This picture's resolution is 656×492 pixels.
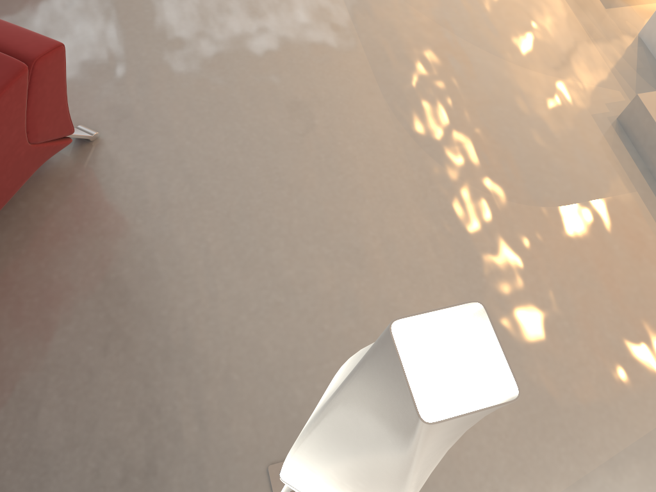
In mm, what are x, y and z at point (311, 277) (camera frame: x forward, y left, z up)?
(2561, 77, -140)

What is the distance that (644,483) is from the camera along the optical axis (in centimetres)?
230

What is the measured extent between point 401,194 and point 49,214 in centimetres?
165

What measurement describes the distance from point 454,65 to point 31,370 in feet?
8.72

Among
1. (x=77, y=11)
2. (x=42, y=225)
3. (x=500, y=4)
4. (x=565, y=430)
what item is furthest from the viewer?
(x=500, y=4)

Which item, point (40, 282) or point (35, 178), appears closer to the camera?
point (40, 282)

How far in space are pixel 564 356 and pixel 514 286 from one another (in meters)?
0.38

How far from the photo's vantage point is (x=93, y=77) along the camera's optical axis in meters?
2.96

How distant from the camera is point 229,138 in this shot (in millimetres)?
2870

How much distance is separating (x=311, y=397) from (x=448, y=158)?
1.43 metres

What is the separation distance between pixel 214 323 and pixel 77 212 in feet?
2.74

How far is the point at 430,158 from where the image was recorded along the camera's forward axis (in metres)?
2.95

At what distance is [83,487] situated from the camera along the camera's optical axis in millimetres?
2075

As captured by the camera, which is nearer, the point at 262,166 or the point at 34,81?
the point at 34,81

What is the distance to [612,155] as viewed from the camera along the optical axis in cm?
309

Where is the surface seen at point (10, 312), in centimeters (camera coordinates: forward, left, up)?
(234, 131, -28)

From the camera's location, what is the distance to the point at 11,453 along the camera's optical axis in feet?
6.89

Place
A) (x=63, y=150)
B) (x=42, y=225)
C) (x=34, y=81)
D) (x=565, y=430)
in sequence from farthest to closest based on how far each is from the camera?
1. (x=63, y=150)
2. (x=42, y=225)
3. (x=565, y=430)
4. (x=34, y=81)

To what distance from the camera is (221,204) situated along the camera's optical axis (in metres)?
2.69

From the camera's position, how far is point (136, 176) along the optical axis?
2.71 m

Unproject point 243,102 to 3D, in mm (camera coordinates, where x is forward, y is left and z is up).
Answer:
(2986, 443, 753)

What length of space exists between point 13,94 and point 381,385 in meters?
1.95
